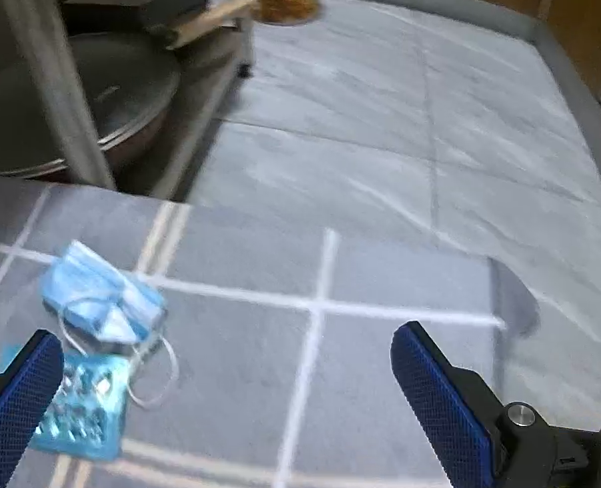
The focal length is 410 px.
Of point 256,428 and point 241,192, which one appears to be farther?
point 241,192

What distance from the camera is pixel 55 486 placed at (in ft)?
0.618

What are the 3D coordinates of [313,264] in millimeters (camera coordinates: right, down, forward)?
(9, 15, 299)

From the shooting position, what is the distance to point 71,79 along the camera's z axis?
0.838 ft

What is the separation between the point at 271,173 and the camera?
67.3cm

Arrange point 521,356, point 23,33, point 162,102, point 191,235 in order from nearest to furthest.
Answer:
point 23,33
point 191,235
point 162,102
point 521,356

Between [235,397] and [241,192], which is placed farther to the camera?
[241,192]

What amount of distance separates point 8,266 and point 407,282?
0.313m

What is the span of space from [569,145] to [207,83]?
82.2 cm

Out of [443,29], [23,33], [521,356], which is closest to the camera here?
[23,33]

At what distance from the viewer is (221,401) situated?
0.238 metres

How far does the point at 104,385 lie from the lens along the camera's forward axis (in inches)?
8.92

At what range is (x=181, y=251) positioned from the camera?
0.297 metres

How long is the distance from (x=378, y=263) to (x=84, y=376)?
22.0 cm

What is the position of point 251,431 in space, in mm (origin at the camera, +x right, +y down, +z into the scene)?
(-26, 113, 229)

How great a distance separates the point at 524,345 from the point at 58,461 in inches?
22.57

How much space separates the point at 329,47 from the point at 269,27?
0.601 feet

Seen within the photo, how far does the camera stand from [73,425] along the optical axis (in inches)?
8.21

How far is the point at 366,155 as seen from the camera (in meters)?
0.717

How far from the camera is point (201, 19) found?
554 mm

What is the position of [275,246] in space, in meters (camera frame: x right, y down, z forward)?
(-0.018, 0.002, 0.306)

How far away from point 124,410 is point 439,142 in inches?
28.31

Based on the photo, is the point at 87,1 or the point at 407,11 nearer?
the point at 87,1
